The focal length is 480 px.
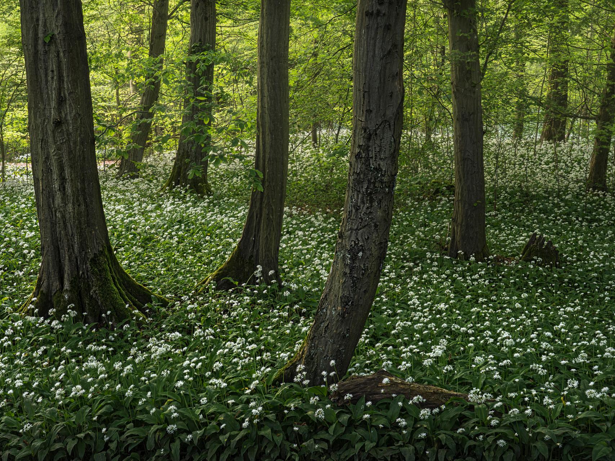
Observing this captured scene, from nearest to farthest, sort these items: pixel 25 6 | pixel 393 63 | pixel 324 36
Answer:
1. pixel 393 63
2. pixel 25 6
3. pixel 324 36

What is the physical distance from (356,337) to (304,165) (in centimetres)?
1096

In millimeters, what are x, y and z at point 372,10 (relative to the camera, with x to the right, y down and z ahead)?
(498, -1688, 3665)

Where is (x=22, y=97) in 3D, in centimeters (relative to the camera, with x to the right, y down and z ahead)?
(-814, -380, 1346)

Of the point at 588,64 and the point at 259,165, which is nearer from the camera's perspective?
the point at 259,165

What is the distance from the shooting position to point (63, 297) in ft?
18.4

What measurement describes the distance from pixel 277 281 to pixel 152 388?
2928mm

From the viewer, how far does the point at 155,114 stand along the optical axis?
7201mm

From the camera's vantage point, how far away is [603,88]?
11.9 metres

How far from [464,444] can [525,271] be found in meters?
4.94

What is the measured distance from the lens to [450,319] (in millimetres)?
5866

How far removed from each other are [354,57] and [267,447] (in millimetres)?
3139

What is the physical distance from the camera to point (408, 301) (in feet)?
21.4

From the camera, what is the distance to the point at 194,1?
11.7m

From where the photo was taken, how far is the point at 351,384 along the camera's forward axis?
4.07 metres

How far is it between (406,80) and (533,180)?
16.7ft

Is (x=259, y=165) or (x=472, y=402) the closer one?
(x=472, y=402)

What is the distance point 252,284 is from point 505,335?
3.48 meters

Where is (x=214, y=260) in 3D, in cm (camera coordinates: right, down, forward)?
(-150, 49, 770)

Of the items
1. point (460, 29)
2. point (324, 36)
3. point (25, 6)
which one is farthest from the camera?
point (324, 36)

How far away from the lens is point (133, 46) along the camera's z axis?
660 inches

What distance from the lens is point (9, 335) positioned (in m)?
5.16

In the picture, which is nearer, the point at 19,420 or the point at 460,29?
the point at 19,420
